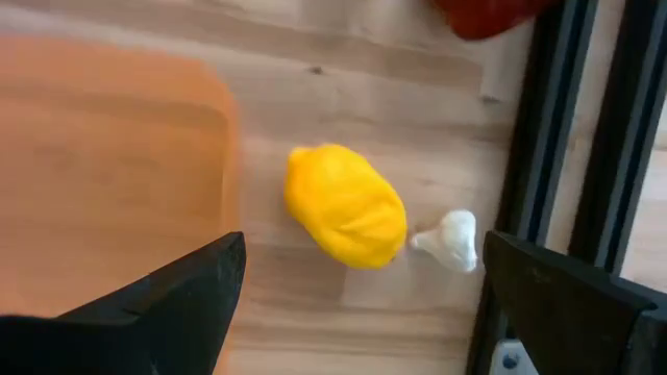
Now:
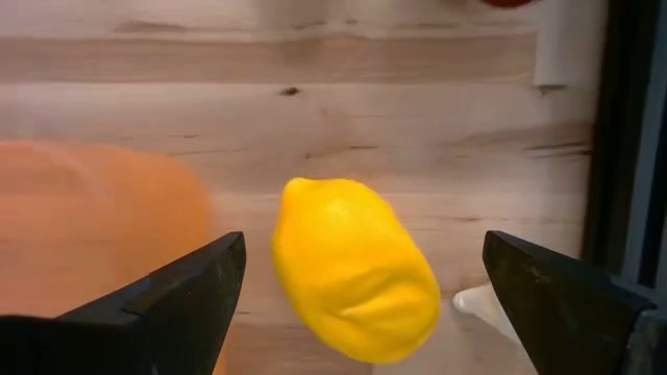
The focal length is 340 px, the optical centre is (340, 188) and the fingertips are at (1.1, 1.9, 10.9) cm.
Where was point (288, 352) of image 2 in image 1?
[283, 270]
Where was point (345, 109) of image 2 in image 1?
[354, 91]
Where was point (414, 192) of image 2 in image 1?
[393, 156]
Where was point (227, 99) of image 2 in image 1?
[270, 68]
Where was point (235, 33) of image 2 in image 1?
[282, 21]
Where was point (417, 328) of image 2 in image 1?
[394, 235]
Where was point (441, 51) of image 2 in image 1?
[423, 62]
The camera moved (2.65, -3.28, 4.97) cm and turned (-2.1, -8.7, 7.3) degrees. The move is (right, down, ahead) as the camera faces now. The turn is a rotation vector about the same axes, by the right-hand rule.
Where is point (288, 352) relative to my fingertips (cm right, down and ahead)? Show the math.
Same point in image 1: (283, 270)
Lens distortion: small
Corrected for the turn = (283, 270) rotated by (2.1, 8.7, -7.3) degrees = (345, 259)
Shift in y = 259 - 352 = -93 px
Pixels from centre = 259 - 188 = 71 px
Depth = (focal length * move down - pixels from centre * move ahead) / shift = (340 * (-3.28) - 71 * 4.97) / (-93) = (-1115.2 - 352.87) / (-93) = -1468.07 / (-93) = 15.8 cm
Right of the camera = (x - centre x) * depth / focal length = (288 - 340) * 15.8 / 340 = -2.4 cm
Down from the camera = (y - centre y) * depth / focal length = (352 - 188) * 15.8 / 340 = 7.6 cm
Offset = (right, down, depth) - fingertips = (-2.4, 7.6, 15.8) - (1.1, 1.9, 10.9) = (-3.5, 5.7, 4.9) cm
Between the fingers? no
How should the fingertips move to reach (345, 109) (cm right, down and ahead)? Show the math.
Same point in image 1: (354, 91)
Lens distortion: small
Corrected for the turn = (354, 91) rotated by (2.1, 8.7, -7.3) degrees = (393, 71)
Shift in x = 393 - 345 = 48 px
Pixels from centre = 393 - 340 = 53 px
Depth = (focal length * move right - pixels from centre * move ahead) / shift = (340 * 2.65 - 53 * 4.97) / 48 = (901 - 263.41) / 48 = 637.59 / 48 = 13.3 cm
Right of the camera = (x - centre x) * depth / focal length = (345 - 340) * 13.3 / 340 = 0.2 cm
Down from the camera = (y - centre y) * depth / focal length = (109 - 188) * 13.3 / 340 = -3.1 cm
Offset = (right, down, depth) - fingertips = (0.2, -3.1, 13.3) - (1.1, 1.9, 10.9) = (-0.9, -5.0, 2.4) cm
Between the fingers? no
